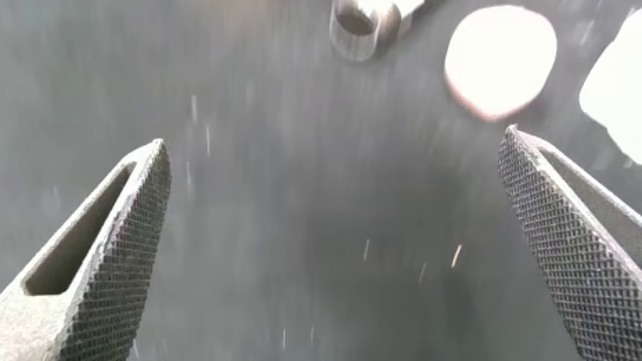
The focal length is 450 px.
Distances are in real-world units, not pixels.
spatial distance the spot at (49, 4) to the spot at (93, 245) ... 0.36m.
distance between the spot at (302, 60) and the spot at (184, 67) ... 0.09m.
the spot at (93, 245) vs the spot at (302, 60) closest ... The spot at (93, 245).
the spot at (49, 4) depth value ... 0.35m.
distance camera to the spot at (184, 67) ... 0.34m.
